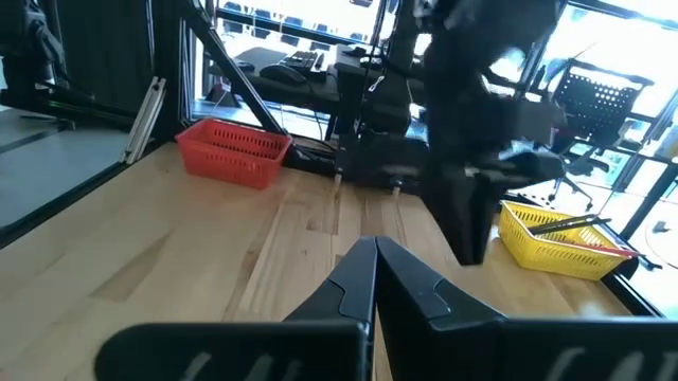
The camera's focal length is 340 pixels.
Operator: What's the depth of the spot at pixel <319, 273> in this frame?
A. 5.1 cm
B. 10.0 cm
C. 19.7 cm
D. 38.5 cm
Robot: D.
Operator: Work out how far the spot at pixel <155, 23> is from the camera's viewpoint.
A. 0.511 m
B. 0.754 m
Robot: A.
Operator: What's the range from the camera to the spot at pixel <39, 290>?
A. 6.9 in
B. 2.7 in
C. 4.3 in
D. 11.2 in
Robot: D.
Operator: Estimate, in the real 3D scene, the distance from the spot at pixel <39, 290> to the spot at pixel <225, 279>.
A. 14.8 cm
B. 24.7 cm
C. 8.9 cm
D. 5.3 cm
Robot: A.
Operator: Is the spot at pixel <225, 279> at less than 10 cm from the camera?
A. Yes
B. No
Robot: B.
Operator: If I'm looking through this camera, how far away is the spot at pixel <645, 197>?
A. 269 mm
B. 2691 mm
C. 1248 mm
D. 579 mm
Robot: B.
